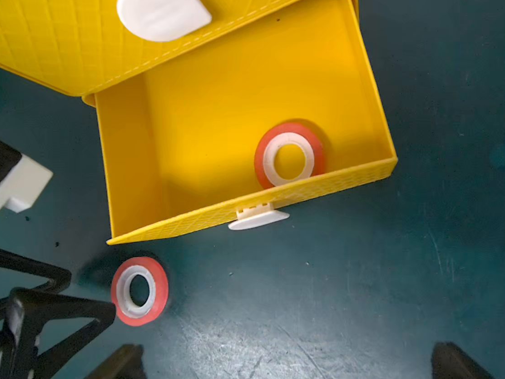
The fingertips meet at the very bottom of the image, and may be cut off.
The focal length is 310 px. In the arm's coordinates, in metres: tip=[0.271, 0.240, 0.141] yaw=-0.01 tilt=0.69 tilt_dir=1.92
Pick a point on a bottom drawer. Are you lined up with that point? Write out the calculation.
Bottom drawer: at (185, 119)
Going straight down, the gripper lands at: (331, 302)
Offset right in the image ≈ -0.122 m
Offset up in the image ≈ 0.138 m
Image right, in the arm's axes = (cos(yaw), sin(yaw)) = (cos(-0.01), sin(-0.01)) = (1.000, -0.010)
Image up, in the arm's axes = (-sin(yaw), cos(yaw)) = (0.010, 1.000)
Move = offset right × image right + offset up × image up = -0.122 × (1.000, -0.010) + 0.138 × (0.010, 1.000) = (-0.121, 0.139) m
Target = tip + move = (0.271, 0.240) + (-0.121, 0.139) = (0.150, 0.379) m
Distance to move = √((-0.121)² + 0.139²) = 0.184 m
Lined up (within 0.02 m)? 0.184 ≥ 0.02, so no
